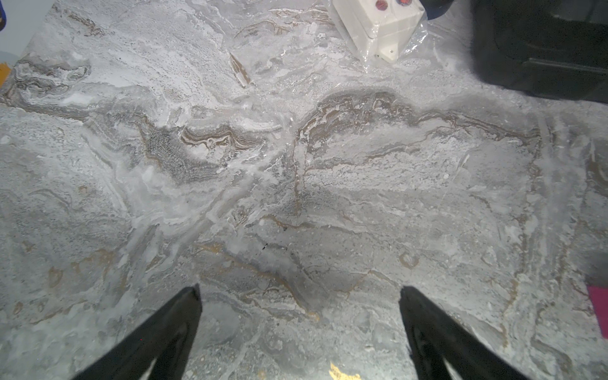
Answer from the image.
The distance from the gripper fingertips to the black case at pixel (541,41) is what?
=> About 24.4 centimetres from the black case at pixel (541,41).
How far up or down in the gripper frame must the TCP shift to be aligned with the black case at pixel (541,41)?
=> In the tool frame, the vertical correction needed to align with the black case at pixel (541,41) is 10.3 centimetres up.
